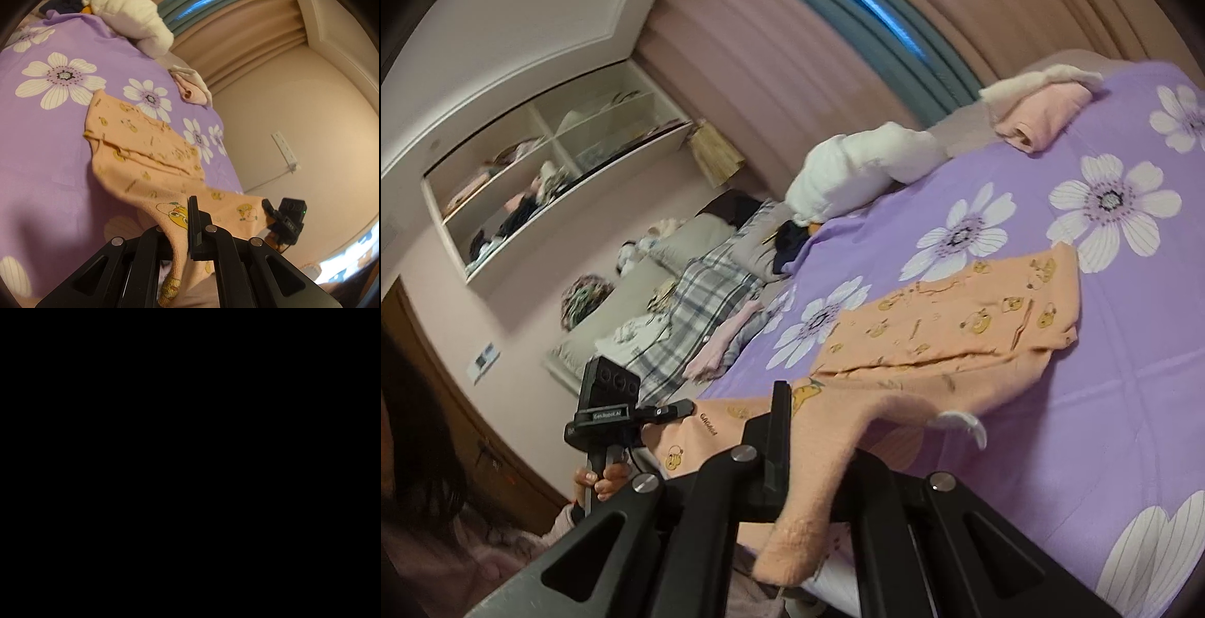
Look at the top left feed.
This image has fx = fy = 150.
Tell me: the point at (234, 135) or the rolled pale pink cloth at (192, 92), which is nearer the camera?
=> the rolled pale pink cloth at (192, 92)
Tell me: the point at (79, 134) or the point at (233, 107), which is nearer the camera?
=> the point at (79, 134)
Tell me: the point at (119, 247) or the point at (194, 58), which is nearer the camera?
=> the point at (119, 247)
